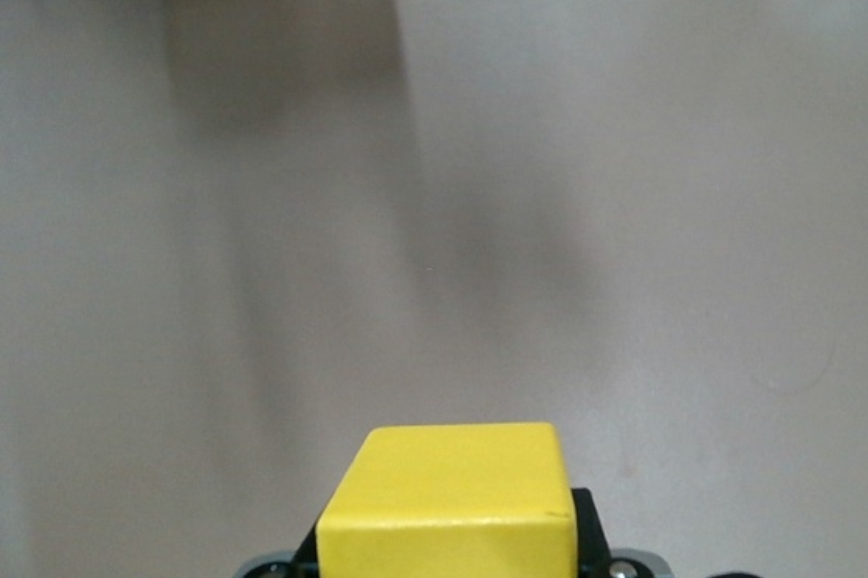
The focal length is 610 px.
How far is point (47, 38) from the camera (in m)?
0.437
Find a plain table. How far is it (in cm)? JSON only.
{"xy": [655, 201], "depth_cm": 39.0}
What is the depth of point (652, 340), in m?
0.388
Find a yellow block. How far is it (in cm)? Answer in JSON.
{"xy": [444, 536], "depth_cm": 11.3}
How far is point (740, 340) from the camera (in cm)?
38.2
